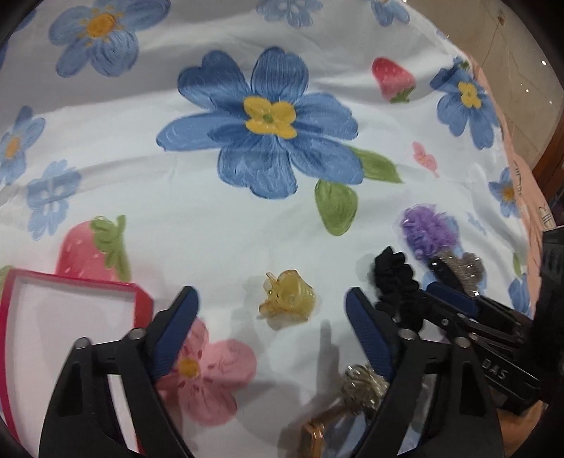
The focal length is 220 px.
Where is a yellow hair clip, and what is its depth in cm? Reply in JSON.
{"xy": [287, 296], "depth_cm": 13.5}
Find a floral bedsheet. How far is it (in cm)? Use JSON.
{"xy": [211, 211], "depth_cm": 18.4}
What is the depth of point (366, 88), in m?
0.307
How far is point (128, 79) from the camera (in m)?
0.188
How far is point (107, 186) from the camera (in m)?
0.176
